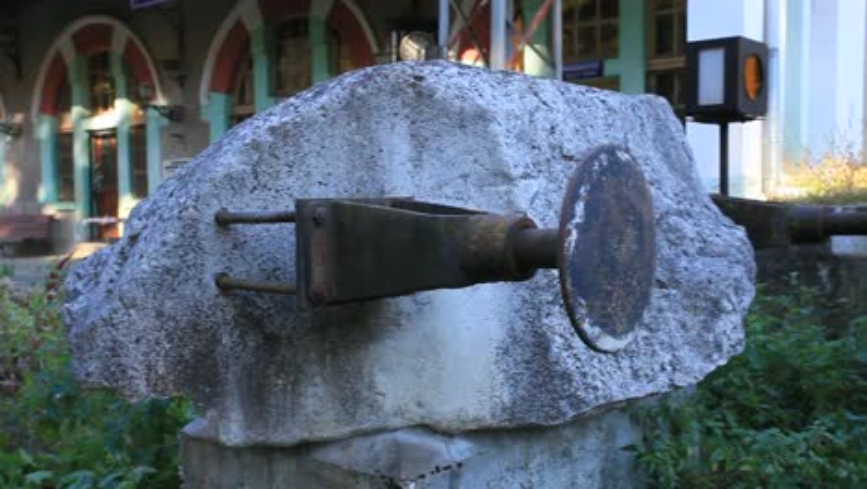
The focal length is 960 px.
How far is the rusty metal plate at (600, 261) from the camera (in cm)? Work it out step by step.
Endpoints: (606, 144), (606, 353)
True size ≈ 34.9 cm
Size in pixels = 353 - 144 = 209 px
Depth = focal length · true size / size in pixels = 960 · 34.9 / 209 = 160.3 cm
